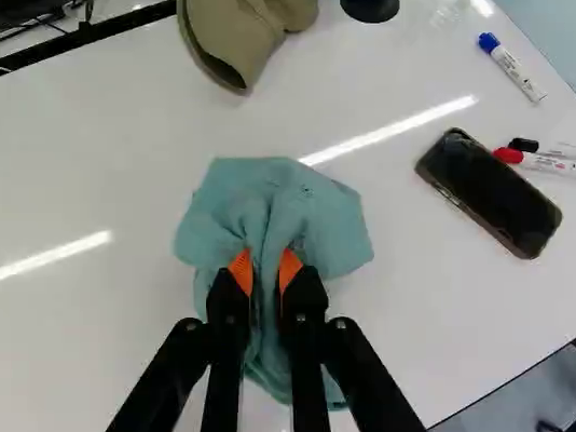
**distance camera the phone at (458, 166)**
302 millimetres.

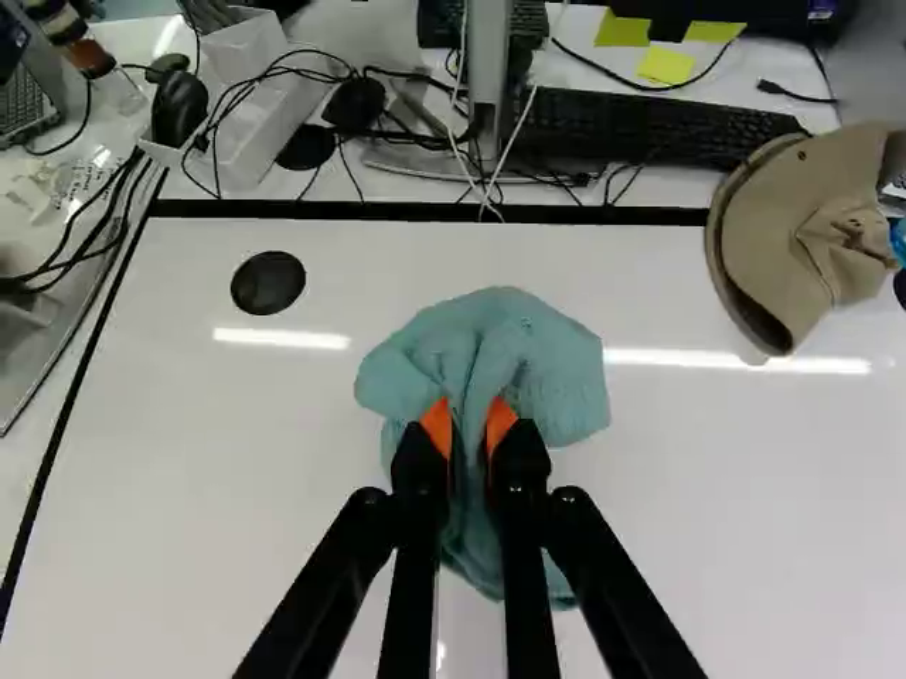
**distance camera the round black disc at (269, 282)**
405 millimetres.

